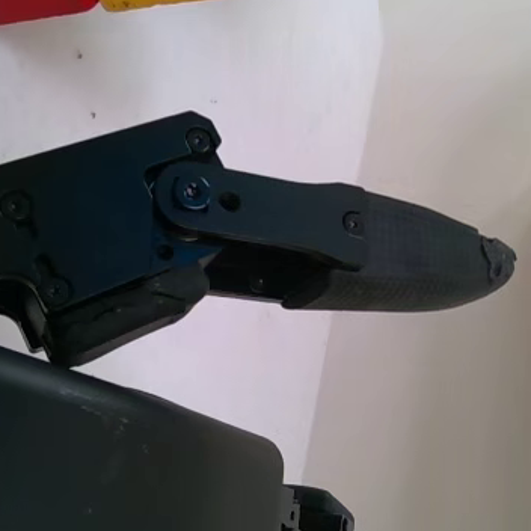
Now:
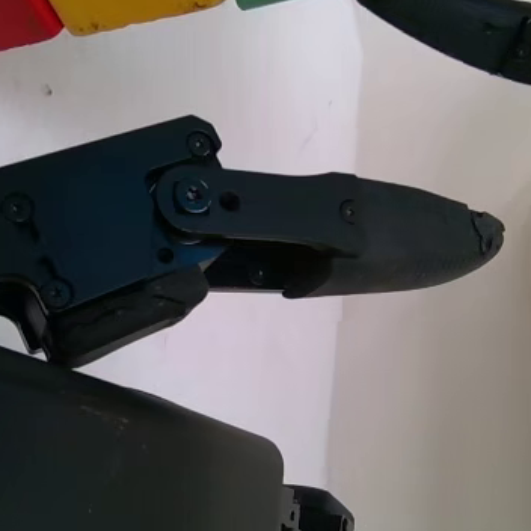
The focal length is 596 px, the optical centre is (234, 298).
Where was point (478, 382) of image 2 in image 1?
[468, 369]
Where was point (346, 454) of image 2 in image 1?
[335, 428]
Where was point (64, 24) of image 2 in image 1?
[98, 0]
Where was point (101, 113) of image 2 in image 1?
[125, 80]
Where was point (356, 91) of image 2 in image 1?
[375, 77]
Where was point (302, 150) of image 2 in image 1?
[314, 130]
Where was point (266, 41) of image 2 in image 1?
[286, 23]
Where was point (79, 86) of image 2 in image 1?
[106, 54]
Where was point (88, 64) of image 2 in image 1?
[116, 34]
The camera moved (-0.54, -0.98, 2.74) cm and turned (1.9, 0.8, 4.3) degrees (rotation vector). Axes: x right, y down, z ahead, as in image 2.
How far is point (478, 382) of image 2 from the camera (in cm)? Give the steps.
Match in image 1: (468, 369)
Lens distortion: small
With the camera's turn undone = (468, 369) rotated by (-1.9, -0.8, -4.3) degrees = (465, 371)
Disparity in x = 465 − 478 = -13 px
Pixels from centre = 465 − 234 = 231 px
Depth = (focal length × move right − pixels from centre × move ahead) ÷ disparity = (596 × (-0.54) − 231 × 2.74) ÷ (-13) = (-321.84 − 632.94) ÷ (-13) = -954.78 ÷ (-13) = 73.4 cm
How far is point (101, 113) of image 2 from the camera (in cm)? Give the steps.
Match in image 1: (125, 80)
Lens distortion: small
With the camera's turn undone = (125, 80) rotated by (-1.9, -0.8, -4.3) degrees = (102, 111)
Disparity in y = 111 − 113 = -2 px, too small to triangulate
Estimated depth ≈ 26.1 cm
